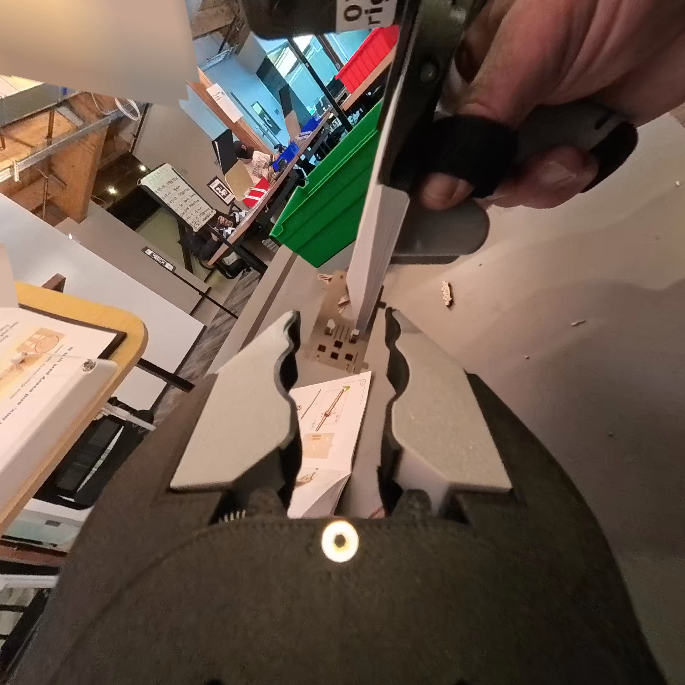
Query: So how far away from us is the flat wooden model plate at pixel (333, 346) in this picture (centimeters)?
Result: 14.8cm
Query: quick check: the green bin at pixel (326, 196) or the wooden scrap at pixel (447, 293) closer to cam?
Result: The wooden scrap
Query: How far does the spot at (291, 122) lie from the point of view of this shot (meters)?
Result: 3.192m
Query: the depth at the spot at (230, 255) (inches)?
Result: 123.5in
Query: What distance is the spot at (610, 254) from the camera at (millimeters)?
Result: 176mm
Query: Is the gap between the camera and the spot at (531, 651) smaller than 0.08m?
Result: Yes
